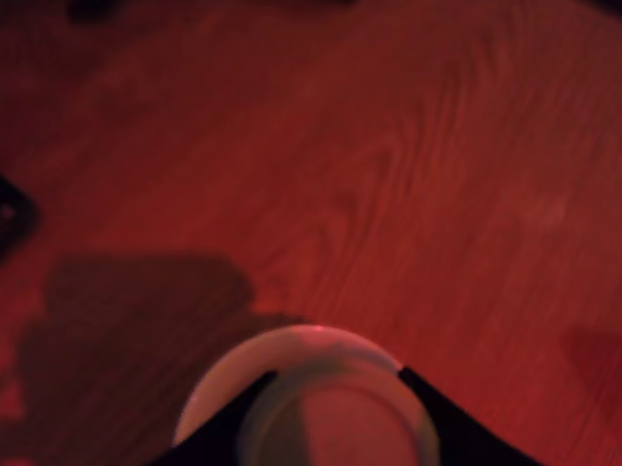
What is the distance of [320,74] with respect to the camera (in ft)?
1.03

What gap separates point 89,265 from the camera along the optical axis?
24.5cm

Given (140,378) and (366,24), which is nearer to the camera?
(140,378)

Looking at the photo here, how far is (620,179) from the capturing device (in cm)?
31.7

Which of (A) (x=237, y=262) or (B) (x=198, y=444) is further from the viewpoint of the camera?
(A) (x=237, y=262)

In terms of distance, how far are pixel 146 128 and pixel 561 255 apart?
0.715 ft

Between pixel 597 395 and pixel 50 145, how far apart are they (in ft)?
0.92

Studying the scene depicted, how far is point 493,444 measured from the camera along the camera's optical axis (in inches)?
3.64

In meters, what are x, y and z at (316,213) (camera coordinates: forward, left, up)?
(0.276, -0.003, 0.009)

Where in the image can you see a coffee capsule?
(337, 459)

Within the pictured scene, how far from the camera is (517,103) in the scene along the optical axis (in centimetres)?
33.0

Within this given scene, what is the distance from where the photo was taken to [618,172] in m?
0.32

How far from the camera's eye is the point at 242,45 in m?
0.31

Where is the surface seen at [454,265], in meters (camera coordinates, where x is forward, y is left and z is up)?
(0.275, -0.070, -0.016)

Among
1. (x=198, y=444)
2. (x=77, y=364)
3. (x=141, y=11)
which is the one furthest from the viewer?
(x=141, y=11)

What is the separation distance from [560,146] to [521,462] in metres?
0.27

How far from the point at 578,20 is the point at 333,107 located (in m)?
0.18

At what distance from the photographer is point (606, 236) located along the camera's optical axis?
298 mm
